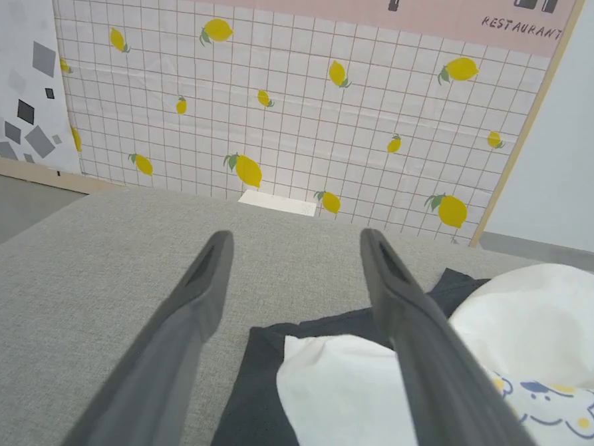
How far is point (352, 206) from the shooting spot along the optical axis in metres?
0.98

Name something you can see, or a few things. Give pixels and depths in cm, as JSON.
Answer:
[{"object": "lemon-print panel", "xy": [291, 109], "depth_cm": 86.7}]

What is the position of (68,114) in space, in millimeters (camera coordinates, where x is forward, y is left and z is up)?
(968, 715, 341)

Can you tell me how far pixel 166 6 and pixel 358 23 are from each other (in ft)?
1.57

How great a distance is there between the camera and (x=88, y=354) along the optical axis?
0.732ft

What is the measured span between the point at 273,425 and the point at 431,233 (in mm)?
880

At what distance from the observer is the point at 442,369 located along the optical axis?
0.07 m

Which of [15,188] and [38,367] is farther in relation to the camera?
[15,188]

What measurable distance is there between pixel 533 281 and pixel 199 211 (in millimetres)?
364

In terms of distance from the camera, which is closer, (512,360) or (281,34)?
(512,360)

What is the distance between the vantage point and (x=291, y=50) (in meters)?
0.80

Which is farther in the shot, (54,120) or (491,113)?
(54,120)

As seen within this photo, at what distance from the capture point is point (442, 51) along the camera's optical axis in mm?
754

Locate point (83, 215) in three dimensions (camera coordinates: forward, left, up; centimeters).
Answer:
(39.1, 26.5, 1.0)

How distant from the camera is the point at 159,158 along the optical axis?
996mm

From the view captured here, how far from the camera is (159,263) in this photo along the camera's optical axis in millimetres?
319

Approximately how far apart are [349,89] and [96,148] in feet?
2.65

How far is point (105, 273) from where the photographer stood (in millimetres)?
297
